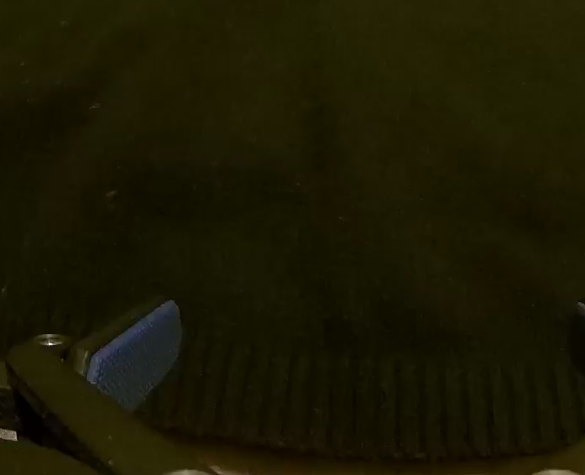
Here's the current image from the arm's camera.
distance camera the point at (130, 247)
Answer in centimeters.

It's roughly 25.9cm from the lens.

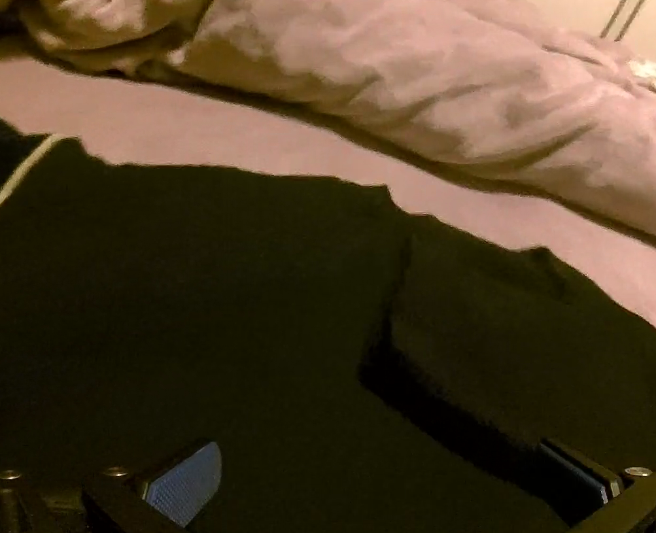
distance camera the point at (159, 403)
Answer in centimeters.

It's roughly 19.0cm from the lens.

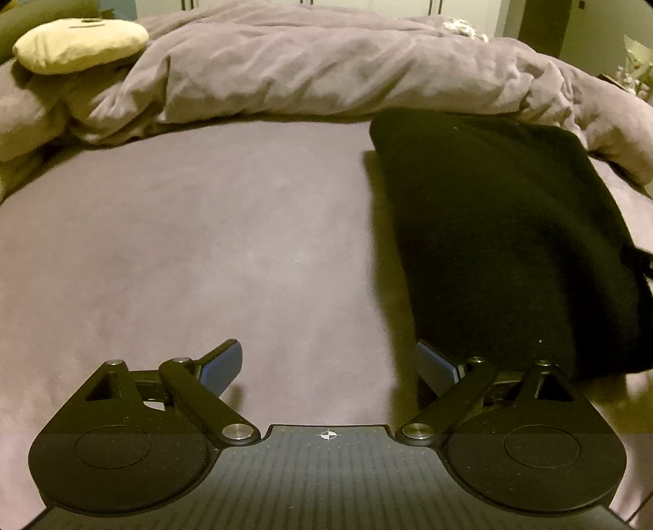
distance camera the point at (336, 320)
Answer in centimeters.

It's roughly 21.2cm from the lens.

